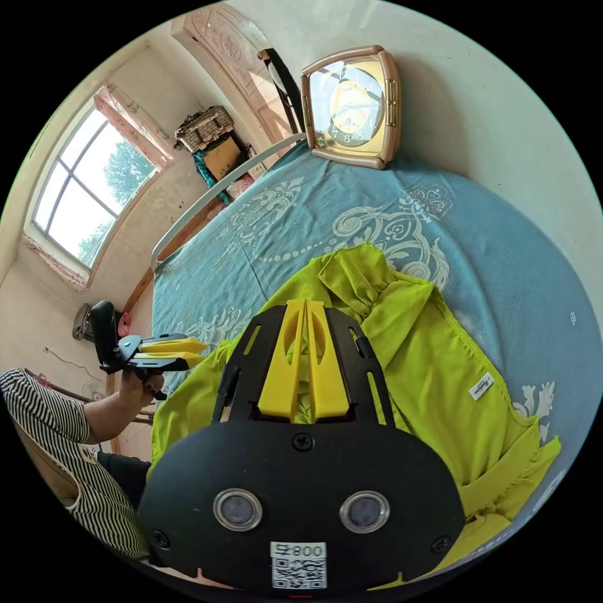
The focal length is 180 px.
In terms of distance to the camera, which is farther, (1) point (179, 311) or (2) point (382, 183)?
(1) point (179, 311)

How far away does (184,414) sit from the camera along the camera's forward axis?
0.322 meters

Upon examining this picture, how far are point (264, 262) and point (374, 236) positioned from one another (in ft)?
0.874

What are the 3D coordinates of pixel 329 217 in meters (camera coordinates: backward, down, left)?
(-0.411, -0.223, -0.065)

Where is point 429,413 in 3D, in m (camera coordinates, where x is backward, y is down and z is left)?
(-0.175, 0.146, -0.171)

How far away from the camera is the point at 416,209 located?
31.4 centimetres

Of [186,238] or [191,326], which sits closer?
[191,326]

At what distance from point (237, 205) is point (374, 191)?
1.922 ft

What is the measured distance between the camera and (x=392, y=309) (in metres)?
0.244

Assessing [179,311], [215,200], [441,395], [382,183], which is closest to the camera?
[441,395]

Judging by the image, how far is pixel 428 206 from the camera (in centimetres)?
30.0

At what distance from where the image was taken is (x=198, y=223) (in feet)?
8.718

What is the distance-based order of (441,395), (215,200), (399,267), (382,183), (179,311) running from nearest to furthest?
(441,395), (399,267), (382,183), (179,311), (215,200)

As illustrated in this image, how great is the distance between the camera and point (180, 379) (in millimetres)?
383

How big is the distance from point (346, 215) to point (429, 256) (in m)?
0.222

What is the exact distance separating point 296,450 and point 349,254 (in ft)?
0.942

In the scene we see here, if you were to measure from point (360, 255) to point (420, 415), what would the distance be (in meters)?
0.268

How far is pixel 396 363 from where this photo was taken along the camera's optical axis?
0.224 metres

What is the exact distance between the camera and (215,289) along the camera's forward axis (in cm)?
47.4

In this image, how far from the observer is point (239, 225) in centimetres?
58.1

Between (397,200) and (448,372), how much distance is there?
1.255 feet

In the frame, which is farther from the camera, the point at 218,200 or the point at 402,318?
the point at 218,200

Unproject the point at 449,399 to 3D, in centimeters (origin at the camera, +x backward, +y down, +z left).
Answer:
(-17.2, 12.9, -20.2)
